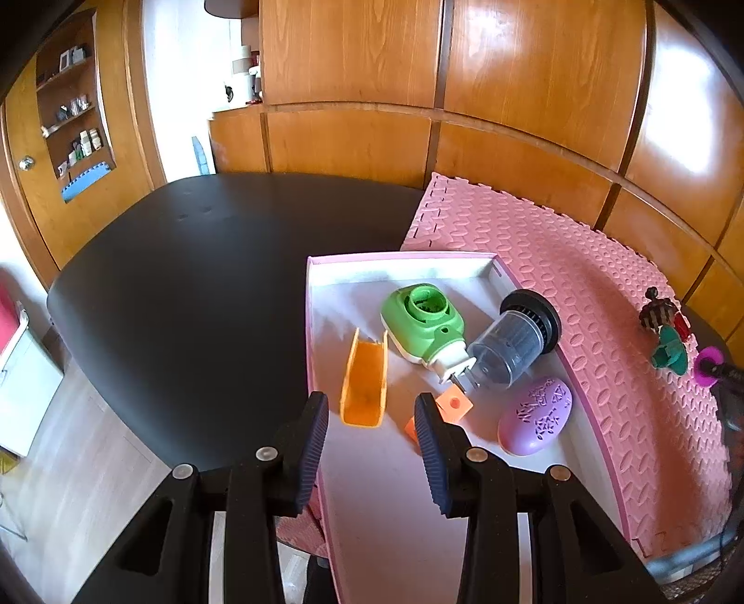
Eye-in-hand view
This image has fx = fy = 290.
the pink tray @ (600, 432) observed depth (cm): 14.4
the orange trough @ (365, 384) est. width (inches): 1.0
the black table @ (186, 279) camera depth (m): 0.328
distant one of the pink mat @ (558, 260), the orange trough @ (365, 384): pink mat
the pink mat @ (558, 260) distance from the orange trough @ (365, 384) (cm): 34.2
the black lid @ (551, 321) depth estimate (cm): 18.3
